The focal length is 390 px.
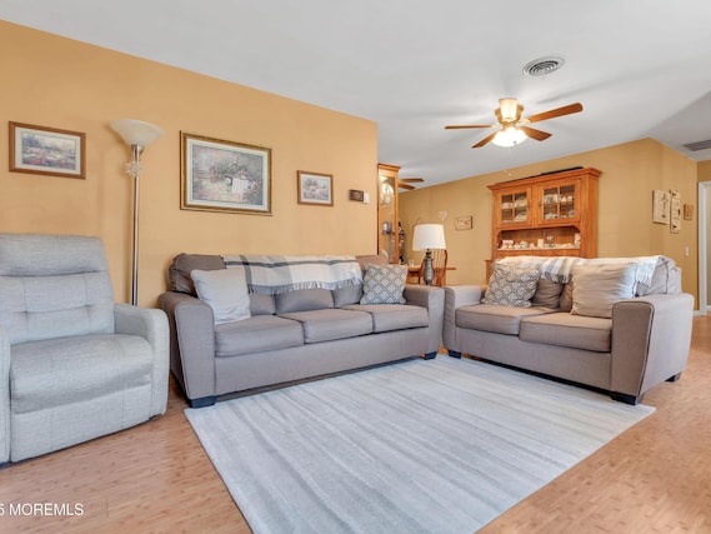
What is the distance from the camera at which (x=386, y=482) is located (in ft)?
4.96

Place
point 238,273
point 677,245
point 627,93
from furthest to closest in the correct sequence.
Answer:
point 677,245
point 627,93
point 238,273

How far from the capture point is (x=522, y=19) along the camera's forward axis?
8.23 feet

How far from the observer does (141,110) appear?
9.86 ft

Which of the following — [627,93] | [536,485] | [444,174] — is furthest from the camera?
[444,174]

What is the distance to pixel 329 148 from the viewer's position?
404 centimetres

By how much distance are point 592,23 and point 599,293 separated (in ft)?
5.91

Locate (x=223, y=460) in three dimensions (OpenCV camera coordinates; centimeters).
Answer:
(-57, 84, 168)

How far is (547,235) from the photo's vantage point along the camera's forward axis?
597 cm

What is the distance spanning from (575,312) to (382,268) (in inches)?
61.9

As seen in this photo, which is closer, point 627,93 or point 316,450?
point 316,450

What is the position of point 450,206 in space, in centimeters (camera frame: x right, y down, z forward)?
(188, -118, 764)

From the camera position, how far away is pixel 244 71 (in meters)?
3.23

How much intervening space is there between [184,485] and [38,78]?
9.16ft

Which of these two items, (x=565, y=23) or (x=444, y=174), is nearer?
(x=565, y=23)

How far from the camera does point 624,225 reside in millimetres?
5171

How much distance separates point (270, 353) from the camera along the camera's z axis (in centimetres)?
252

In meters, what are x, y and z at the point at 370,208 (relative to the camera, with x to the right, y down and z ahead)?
(0.17, -0.66, 4.39)

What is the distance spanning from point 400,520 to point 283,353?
1448 millimetres

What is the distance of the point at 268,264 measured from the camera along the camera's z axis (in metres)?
3.22

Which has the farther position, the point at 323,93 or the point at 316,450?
the point at 323,93

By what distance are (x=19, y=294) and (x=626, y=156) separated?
6399 millimetres

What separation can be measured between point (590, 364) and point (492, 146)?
367 cm
